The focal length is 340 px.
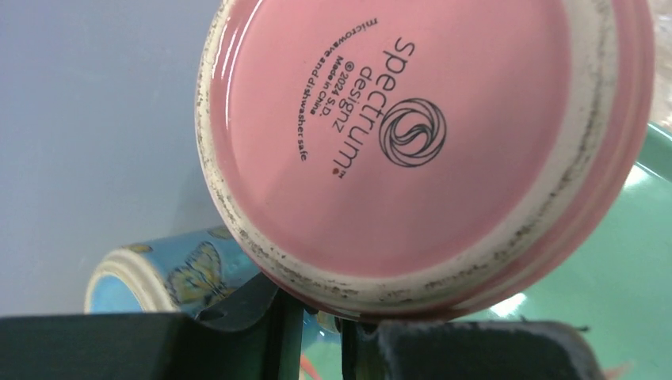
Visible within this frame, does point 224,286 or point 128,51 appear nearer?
point 224,286

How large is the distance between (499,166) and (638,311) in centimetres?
11.9

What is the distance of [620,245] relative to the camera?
136 millimetres

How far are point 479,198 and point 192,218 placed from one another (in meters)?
0.224

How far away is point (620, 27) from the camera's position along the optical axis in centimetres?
6.2

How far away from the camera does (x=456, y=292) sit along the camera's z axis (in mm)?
71

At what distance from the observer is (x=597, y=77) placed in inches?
2.47

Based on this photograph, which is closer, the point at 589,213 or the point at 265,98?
the point at 589,213

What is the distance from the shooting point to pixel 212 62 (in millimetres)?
103

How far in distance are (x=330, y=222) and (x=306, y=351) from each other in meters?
0.188

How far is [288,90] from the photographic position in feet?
0.316

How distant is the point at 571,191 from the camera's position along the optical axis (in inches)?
2.51

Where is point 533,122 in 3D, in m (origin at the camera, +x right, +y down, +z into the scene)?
(0.039, -0.014, 0.069)

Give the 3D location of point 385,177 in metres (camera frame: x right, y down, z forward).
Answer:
(0.011, -0.004, 0.083)

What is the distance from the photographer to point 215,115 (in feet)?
0.331

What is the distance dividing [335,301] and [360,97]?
0.168 ft

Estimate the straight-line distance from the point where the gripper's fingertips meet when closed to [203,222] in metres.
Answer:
0.137

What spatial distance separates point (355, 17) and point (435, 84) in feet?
0.099

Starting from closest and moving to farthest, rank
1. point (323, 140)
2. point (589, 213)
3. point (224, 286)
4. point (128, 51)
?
1. point (589, 213)
2. point (323, 140)
3. point (224, 286)
4. point (128, 51)

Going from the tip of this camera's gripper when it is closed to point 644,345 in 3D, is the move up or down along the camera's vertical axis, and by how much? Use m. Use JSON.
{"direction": "down", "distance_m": 0.037}

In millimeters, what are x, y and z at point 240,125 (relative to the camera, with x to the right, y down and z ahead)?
(-30, -20, 100)

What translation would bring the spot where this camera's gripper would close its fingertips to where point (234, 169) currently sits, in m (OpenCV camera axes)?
(-0.023, -0.031, -0.050)

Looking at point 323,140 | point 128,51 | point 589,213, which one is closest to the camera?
point 589,213

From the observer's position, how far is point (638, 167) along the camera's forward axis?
130 millimetres

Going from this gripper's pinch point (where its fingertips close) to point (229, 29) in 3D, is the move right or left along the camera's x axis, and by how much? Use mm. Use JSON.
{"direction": "left", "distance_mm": 26}

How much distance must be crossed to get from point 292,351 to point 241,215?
39 mm

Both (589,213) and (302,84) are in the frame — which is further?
(302,84)
